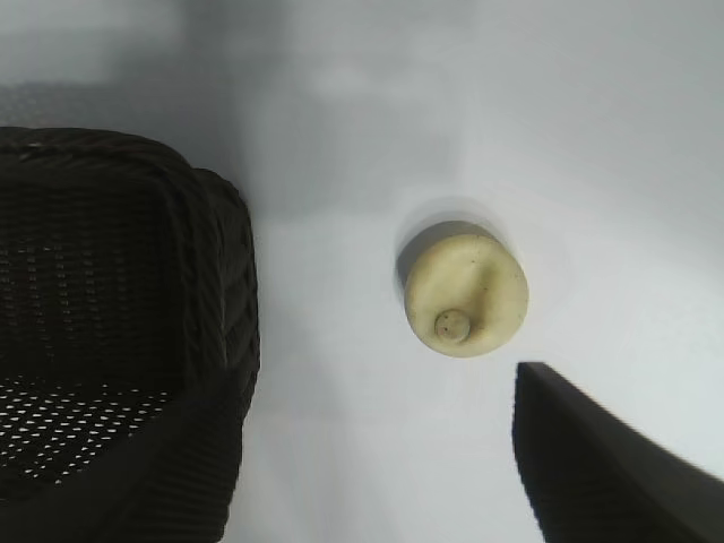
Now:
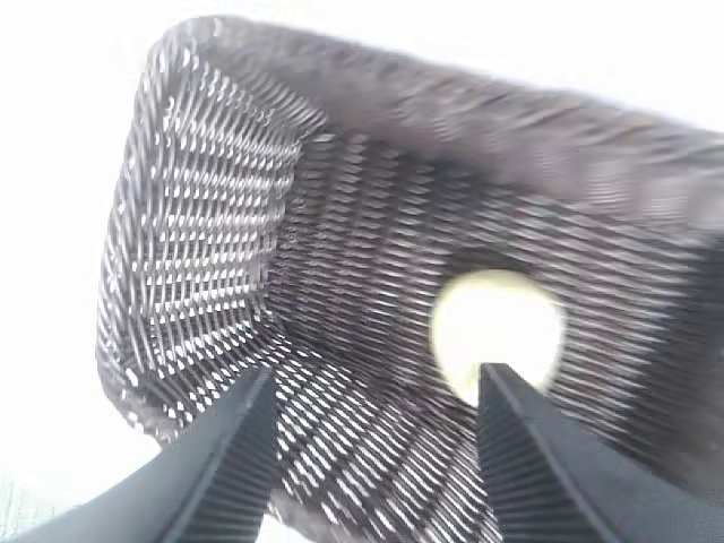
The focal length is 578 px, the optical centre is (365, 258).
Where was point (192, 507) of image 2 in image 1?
on the gripper
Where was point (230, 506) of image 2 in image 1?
on the gripper
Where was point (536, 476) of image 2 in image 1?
on the gripper
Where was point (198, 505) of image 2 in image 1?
on the gripper
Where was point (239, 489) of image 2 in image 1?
on the gripper
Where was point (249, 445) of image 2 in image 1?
on the gripper
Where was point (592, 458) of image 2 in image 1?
on the gripper
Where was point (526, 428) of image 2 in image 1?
on the gripper
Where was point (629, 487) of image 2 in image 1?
on the gripper
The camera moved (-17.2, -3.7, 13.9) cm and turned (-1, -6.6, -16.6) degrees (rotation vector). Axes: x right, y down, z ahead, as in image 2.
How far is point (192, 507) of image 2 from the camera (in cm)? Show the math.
Same point in image 1: it moves with the camera, so can't triangulate
Depth by eye ≈ 7.1 cm
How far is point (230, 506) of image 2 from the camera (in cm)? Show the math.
Same point in image 1: it moves with the camera, so can't triangulate
Depth by eye ≈ 8.8 cm
